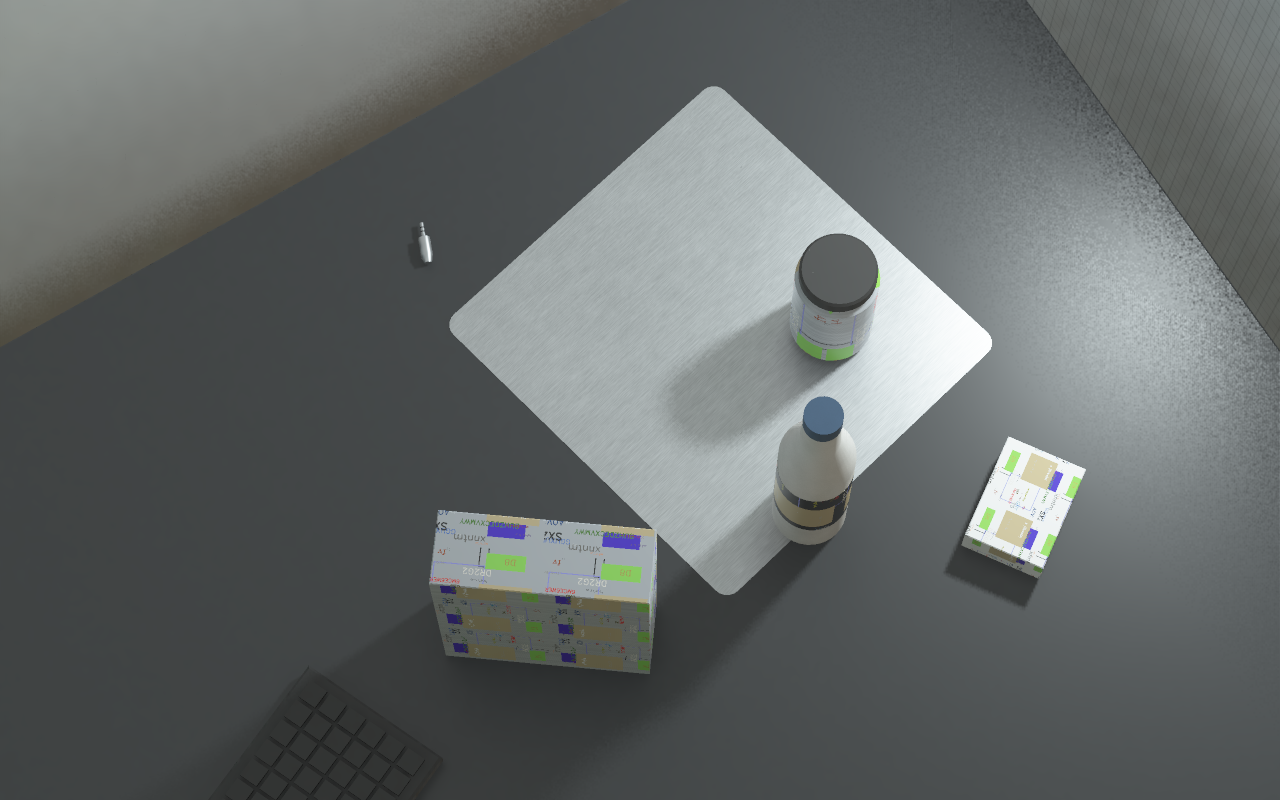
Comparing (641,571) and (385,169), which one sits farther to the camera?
(385,169)

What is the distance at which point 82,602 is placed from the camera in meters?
2.524

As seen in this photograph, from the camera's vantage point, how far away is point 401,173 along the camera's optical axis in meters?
2.647

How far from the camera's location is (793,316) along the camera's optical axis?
2556mm

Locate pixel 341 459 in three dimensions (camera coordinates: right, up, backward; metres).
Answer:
(-0.242, -0.048, -2.563)

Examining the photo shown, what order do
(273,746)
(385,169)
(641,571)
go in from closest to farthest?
1. (641,571)
2. (273,746)
3. (385,169)

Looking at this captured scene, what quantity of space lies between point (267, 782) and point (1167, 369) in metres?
0.799

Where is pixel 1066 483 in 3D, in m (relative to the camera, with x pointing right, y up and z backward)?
(0.340, -0.067, -2.524)

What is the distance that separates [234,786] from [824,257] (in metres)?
0.618

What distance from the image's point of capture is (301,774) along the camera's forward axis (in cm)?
246.0

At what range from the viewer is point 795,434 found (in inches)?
94.14

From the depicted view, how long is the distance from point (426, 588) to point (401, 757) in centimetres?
14.3

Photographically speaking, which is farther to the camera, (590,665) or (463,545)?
(590,665)

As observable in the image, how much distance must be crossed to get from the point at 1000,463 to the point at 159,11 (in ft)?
2.804

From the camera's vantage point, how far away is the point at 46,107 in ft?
9.277

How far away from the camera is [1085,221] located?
263.0cm

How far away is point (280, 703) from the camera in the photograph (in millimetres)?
2484
